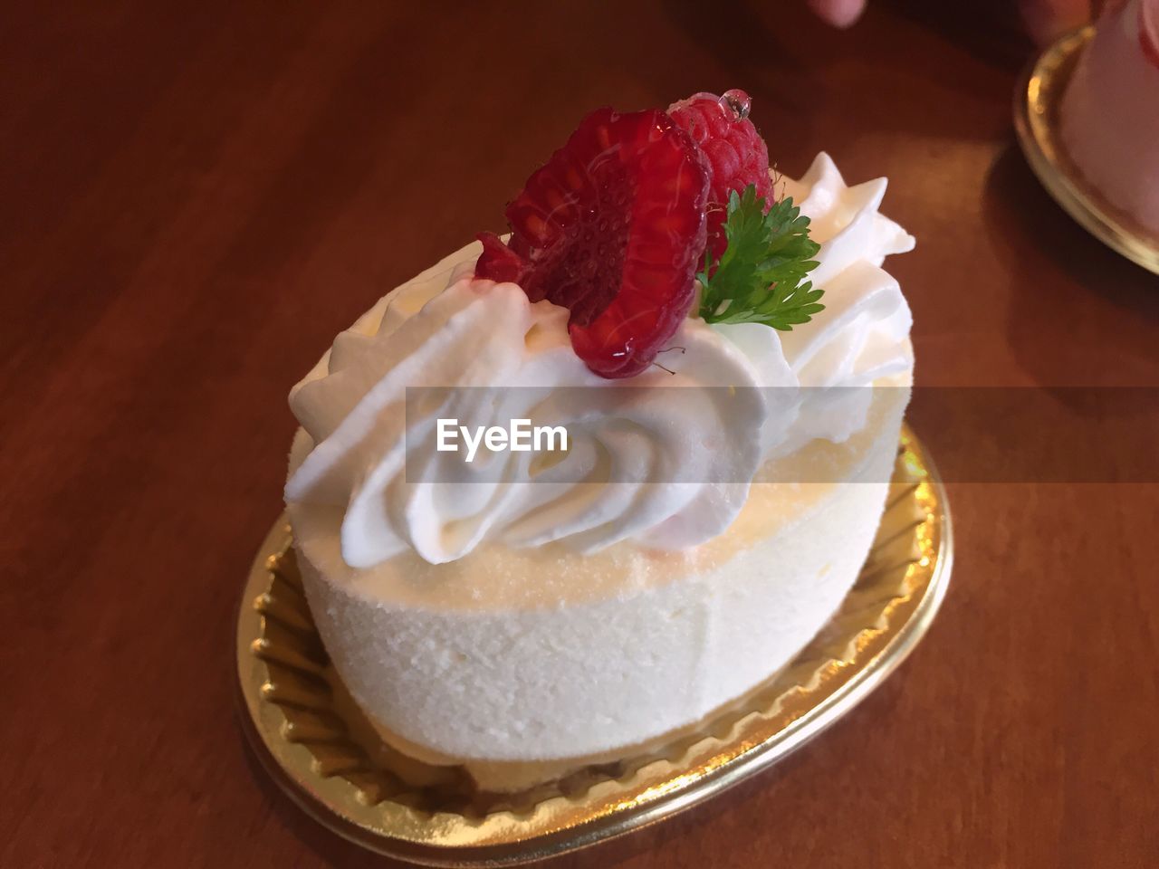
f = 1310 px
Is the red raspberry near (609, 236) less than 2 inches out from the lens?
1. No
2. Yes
1. No
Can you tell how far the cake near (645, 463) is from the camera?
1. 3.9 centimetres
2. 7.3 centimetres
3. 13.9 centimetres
3. 13.9 centimetres
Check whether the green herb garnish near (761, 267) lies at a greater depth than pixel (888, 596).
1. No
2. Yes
1. No
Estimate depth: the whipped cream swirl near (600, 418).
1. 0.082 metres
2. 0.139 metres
2. 0.139 metres
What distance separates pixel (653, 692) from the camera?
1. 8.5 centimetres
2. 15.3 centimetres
2. 15.3 centimetres
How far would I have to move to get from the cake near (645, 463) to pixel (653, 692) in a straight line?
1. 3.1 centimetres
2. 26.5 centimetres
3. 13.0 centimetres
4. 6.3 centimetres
1. 3.1 centimetres
